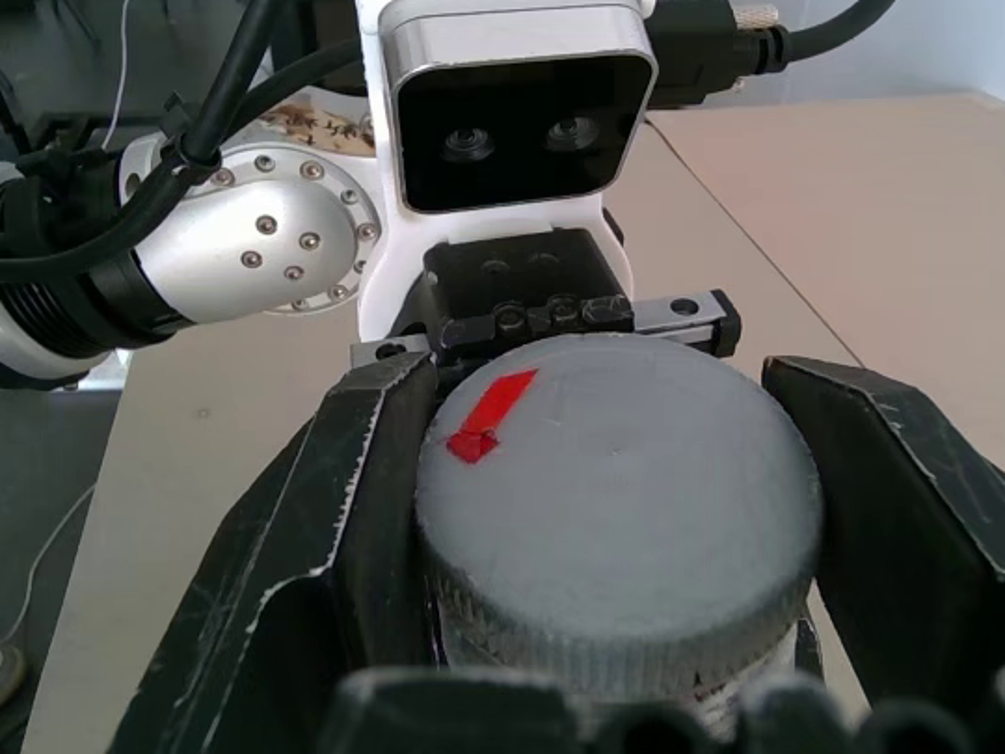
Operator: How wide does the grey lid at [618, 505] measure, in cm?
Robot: About 4.3 cm
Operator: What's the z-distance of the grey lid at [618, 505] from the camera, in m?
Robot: About 0.078 m
